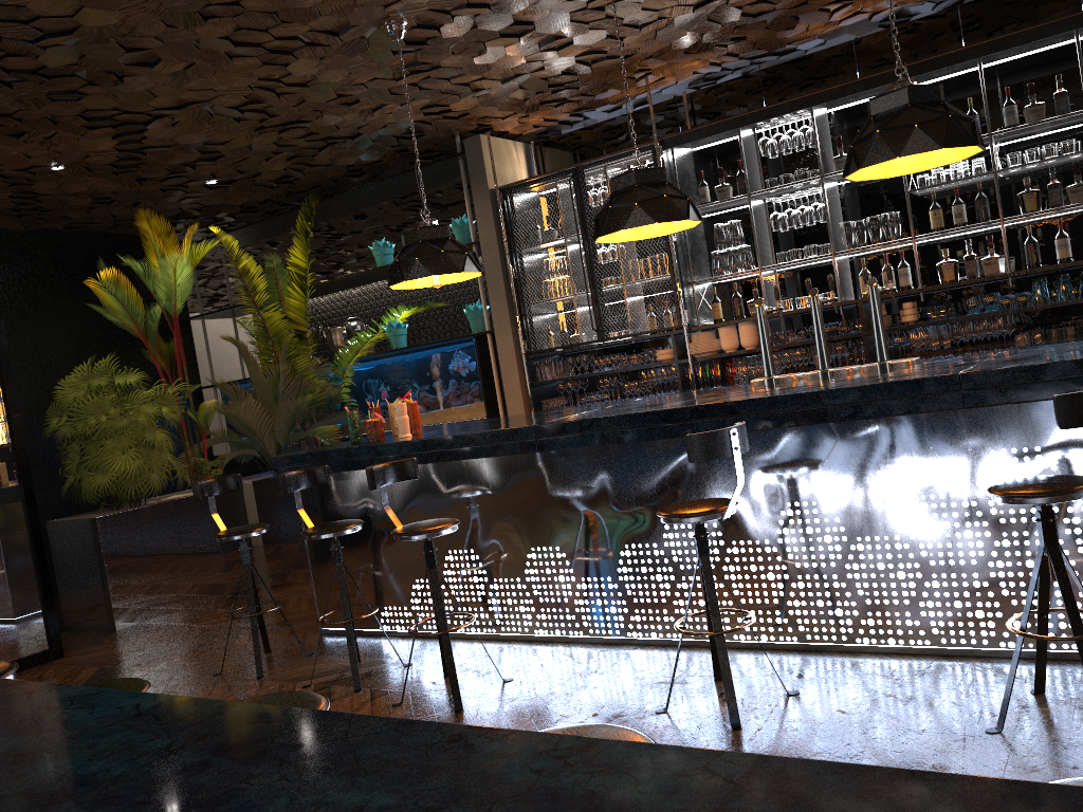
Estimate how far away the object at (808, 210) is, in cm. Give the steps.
Endpoints: (806, 195), (809, 226)
Real size ≈ 23.9 cm
Size in pixels = √((809 − 806)² + (226 − 195)²) = 31 px
Focal length ≈ 940 px
Distance = focal length × real size / size in pixels = 940 × 23.9 / 31 = 724.7 cm
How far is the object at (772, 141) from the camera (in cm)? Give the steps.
Endpoints: (772, 127), (772, 159)
Real size ≈ 24.4 cm
Size in pixels = 159 − 127 = 32 px
Distance = focal length × real size / size in pixels = 940 × 24.4 / 32 = 716.8 cm
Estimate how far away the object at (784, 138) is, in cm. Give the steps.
Endpoints: (785, 125), (785, 155)
Real size ≈ 23.2 cm
Size in pixels = 155 − 125 = 30 px
Distance = focal length × real size / size in pixels = 940 × 23.2 / 30 = 726.9 cm
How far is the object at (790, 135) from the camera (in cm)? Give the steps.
Endpoints: (792, 121), (792, 153)
Real size ≈ 23.8 cm
Size in pixels = 153 − 121 = 32 px
Distance = focal length × real size / size in pixels = 940 × 23.8 / 32 = 699.1 cm
